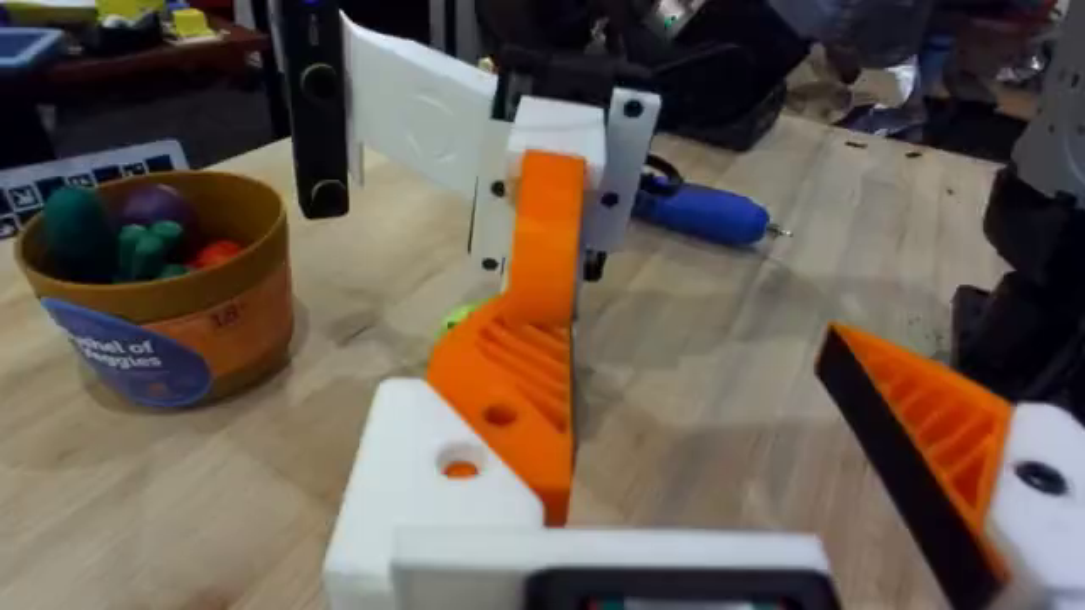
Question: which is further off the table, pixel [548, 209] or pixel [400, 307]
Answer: Pixel [548, 209]

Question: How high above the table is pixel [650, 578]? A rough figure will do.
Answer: ~20 cm

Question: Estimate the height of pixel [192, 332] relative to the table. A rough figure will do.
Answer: ~6 cm

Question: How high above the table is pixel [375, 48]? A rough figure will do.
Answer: ~21 cm

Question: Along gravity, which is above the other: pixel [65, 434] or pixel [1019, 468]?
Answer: Pixel [1019, 468]

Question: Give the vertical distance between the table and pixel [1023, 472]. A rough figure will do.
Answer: ~18 cm

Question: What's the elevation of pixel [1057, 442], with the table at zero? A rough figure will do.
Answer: ~18 cm

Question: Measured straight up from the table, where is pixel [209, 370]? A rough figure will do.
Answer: ~3 cm

